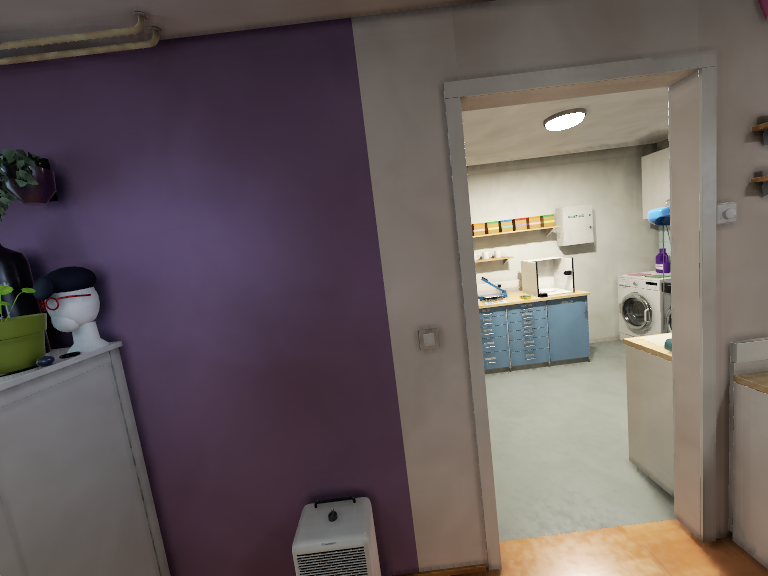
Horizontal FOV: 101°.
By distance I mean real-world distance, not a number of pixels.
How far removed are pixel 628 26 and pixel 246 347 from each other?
6.447 feet

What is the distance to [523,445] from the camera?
229.3 centimetres

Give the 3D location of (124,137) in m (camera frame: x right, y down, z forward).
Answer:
(-1.001, -0.581, 1.224)

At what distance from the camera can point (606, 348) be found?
387.4 centimetres

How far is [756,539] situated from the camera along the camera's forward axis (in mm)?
1359

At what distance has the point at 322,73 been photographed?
1211mm

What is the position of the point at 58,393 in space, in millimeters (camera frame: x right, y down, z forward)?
(-1089, 353, 1061)

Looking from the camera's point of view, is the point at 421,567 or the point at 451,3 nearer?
the point at 451,3

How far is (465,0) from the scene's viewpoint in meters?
1.18

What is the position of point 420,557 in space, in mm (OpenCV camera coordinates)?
(168, 1241, 1461)

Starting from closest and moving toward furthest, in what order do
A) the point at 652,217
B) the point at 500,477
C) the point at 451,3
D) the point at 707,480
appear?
the point at 451,3 → the point at 707,480 → the point at 500,477 → the point at 652,217

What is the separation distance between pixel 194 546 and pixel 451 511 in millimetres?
1171

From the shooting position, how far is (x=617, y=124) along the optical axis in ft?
9.55

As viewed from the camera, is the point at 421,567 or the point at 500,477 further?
the point at 500,477

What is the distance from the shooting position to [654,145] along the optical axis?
3.83 meters

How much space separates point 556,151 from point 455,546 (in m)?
3.88

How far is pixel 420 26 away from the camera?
1.20m

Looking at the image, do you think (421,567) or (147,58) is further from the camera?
(421,567)

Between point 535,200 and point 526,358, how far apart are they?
190.8 centimetres

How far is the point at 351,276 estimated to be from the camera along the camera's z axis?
130.4 centimetres

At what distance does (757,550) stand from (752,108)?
184.6 cm

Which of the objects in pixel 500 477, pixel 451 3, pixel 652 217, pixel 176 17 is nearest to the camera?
pixel 176 17

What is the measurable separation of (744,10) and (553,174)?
2.74 metres
